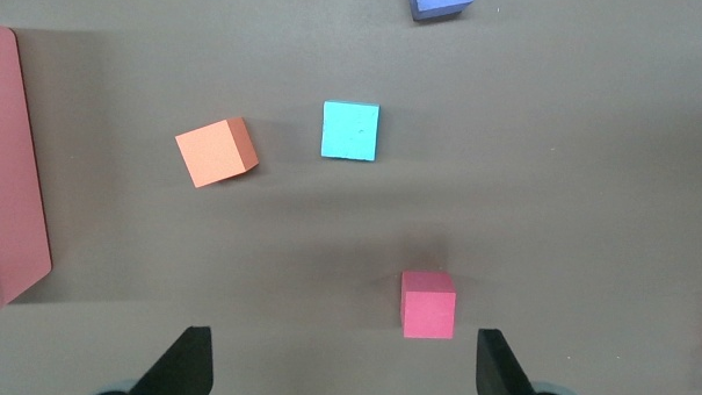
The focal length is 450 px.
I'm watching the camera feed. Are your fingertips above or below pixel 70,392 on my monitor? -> above
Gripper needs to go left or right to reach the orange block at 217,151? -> left
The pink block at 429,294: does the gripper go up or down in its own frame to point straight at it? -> down
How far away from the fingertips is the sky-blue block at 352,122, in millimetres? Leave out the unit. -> 336
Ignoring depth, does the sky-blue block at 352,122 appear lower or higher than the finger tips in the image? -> higher
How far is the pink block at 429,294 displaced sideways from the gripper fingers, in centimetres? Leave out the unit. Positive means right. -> +7.3
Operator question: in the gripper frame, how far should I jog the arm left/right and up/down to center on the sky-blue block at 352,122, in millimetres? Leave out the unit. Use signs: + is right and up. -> -15, +83
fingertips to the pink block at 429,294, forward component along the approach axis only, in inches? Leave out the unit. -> 13.6
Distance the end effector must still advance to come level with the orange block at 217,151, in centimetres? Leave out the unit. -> 32.3
